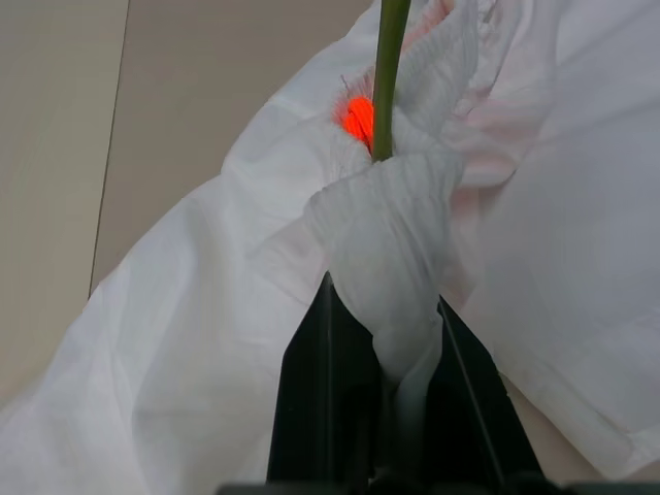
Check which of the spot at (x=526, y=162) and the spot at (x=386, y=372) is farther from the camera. the spot at (x=526, y=162)
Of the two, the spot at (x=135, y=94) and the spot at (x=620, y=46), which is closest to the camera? the spot at (x=620, y=46)
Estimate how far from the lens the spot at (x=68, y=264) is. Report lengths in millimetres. about 262 mm
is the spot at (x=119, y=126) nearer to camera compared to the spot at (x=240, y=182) no
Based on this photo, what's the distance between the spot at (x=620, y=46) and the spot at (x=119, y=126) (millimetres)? about 302 mm
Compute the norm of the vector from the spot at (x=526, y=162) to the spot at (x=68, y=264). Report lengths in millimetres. about 272 mm
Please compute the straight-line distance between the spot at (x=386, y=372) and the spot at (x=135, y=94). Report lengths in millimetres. about 311 mm
